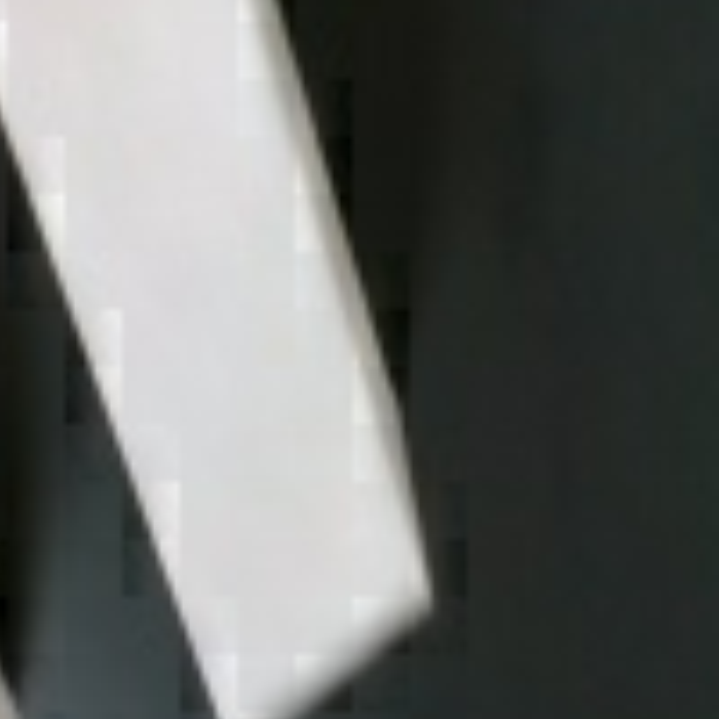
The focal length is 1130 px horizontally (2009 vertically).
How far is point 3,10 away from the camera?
129 mm

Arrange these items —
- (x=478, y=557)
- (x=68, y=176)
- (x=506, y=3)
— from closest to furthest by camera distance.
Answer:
(x=68, y=176) → (x=506, y=3) → (x=478, y=557)

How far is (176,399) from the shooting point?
14.4 centimetres

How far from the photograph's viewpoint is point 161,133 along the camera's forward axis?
0.135 meters

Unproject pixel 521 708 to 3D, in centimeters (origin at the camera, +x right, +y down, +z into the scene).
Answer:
(2.8, 3.4, 20.0)

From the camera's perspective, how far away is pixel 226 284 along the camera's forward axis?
0.462 ft

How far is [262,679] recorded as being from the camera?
0.155 m

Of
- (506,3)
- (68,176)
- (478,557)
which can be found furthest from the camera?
(478,557)

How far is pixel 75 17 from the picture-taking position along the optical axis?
0.427 ft

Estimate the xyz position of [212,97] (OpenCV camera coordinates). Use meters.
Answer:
(-0.018, -0.018, 0.135)

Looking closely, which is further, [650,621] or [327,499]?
[650,621]

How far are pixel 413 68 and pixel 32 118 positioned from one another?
0.061 meters

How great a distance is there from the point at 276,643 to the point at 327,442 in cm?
1.8

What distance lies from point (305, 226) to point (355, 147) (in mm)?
33

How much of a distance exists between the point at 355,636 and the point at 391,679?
4.3 cm

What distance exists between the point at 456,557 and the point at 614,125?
0.047 m

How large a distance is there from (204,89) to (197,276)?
0.014 meters

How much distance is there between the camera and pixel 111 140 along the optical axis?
0.134 metres

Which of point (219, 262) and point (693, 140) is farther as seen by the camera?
point (693, 140)

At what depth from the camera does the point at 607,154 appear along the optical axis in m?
0.177

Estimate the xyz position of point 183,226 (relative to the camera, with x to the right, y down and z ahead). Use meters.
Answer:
(-0.022, -0.009, 0.138)

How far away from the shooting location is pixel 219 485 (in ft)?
0.484
